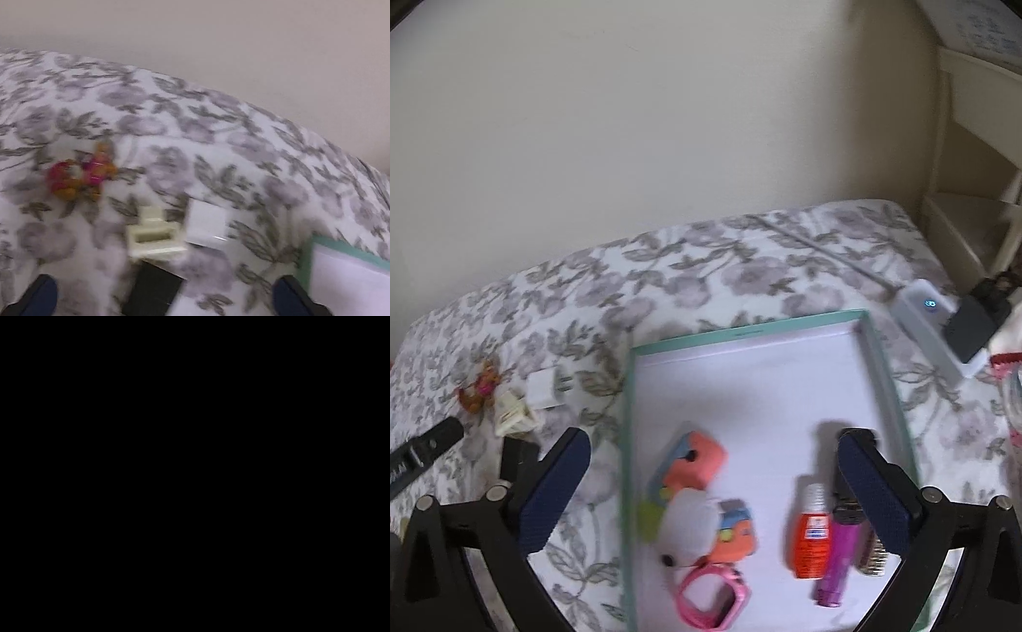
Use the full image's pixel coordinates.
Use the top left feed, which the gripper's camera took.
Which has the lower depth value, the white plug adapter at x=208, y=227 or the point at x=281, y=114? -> The white plug adapter at x=208, y=227
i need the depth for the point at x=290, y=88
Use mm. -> 416 millimeters
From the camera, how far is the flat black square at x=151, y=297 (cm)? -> 18.6 centimeters
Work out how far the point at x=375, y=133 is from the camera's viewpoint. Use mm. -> 411 millimeters
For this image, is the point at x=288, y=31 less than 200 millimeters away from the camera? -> Nope
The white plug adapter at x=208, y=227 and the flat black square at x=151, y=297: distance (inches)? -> 3.4 inches
